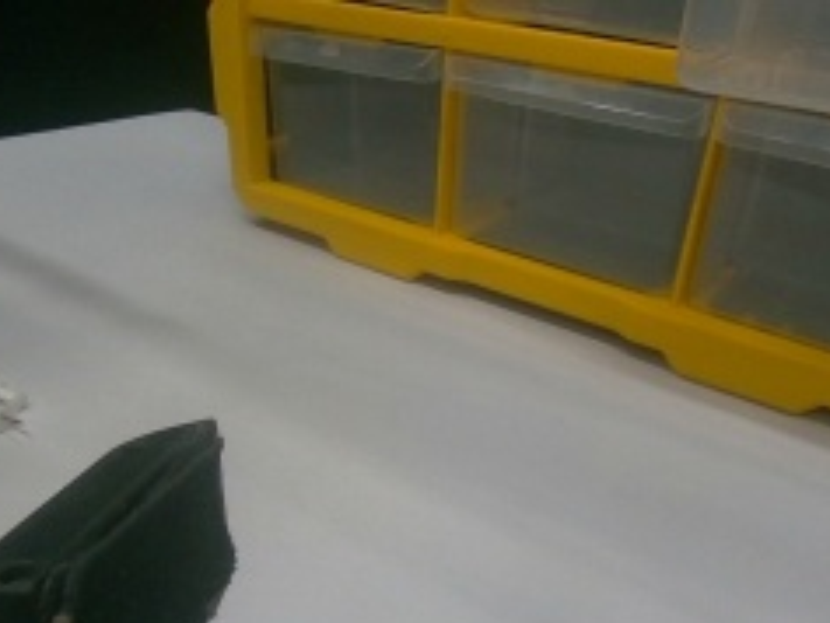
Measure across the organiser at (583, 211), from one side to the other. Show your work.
Actual size ~ 7.9 cm
Edges: (549, 262), (581, 79)
Size in the image = sqrt((581 - 549)**2 + (262 - 79)**2) = 186 px
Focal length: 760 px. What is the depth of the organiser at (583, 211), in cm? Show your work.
Distance from the camera = focal length * actual size / size in the image = 760 * 7.9 / 186 = 32.3 cm
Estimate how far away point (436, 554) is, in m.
0.22
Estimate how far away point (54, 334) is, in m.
0.32
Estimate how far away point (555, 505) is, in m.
0.24
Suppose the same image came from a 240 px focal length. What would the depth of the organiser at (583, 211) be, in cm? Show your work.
Distance from the camera = focal length * actual size / size in the image = 240 * 7.9 / 186 = 10.2 cm
